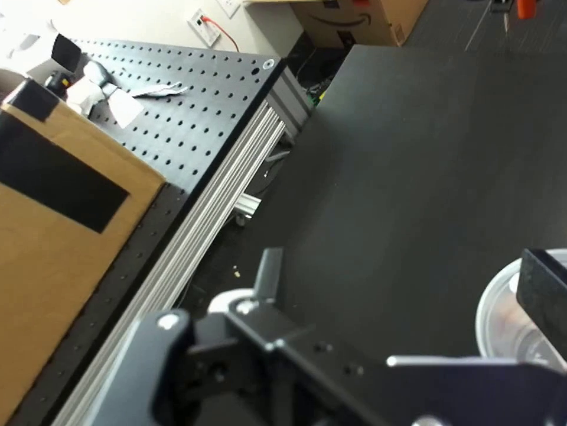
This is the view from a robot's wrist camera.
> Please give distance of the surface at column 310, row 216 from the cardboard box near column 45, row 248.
around 251 mm
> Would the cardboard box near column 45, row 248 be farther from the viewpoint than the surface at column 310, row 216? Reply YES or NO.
NO
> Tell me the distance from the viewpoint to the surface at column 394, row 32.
around 1374 mm
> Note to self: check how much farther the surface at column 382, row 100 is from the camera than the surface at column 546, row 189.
around 135 mm
